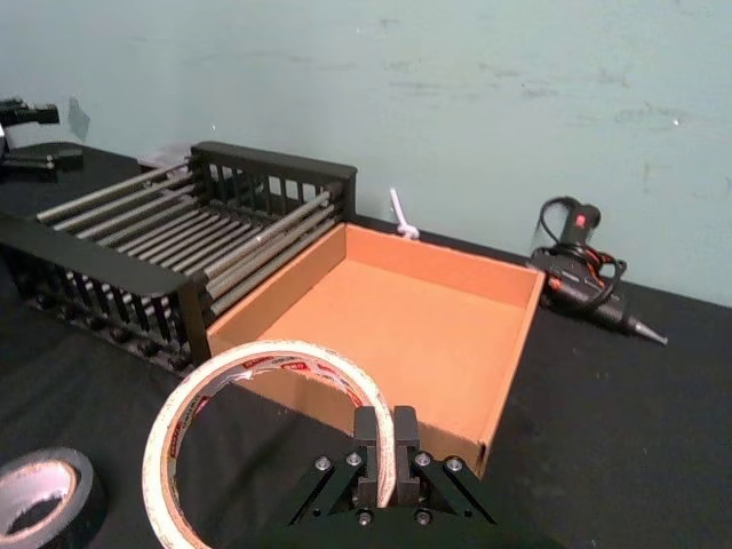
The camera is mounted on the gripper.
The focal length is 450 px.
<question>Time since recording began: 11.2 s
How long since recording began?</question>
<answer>11.2 seconds</answer>
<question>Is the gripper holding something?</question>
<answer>Yes, it is holding something.</answer>
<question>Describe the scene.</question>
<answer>A black gripper holds a roll of tape above a table covered in dark cloth. An open, empty box sits next to a black rack with metal rods, and a dark corded tool lies to the right. Behind the table is a plain pale blue-green wall.</answer>
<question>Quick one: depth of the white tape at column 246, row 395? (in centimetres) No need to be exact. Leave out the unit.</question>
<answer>32</answer>
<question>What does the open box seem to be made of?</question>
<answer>It seems to be made of cardboard.</answer>
